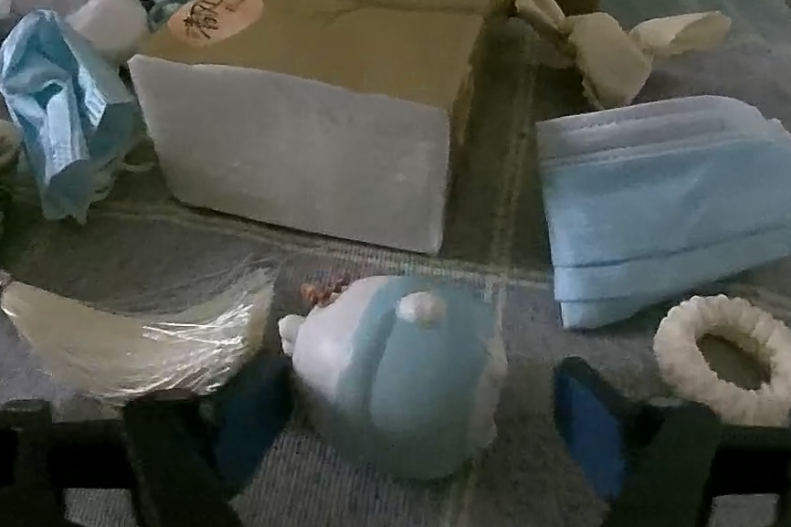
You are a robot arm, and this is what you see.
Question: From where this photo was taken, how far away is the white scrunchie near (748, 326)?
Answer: ~17.2 cm

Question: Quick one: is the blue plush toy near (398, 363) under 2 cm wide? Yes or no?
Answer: no

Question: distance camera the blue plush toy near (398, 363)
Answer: ~13.3 cm

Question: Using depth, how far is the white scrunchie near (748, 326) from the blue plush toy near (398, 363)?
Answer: ~10.1 cm

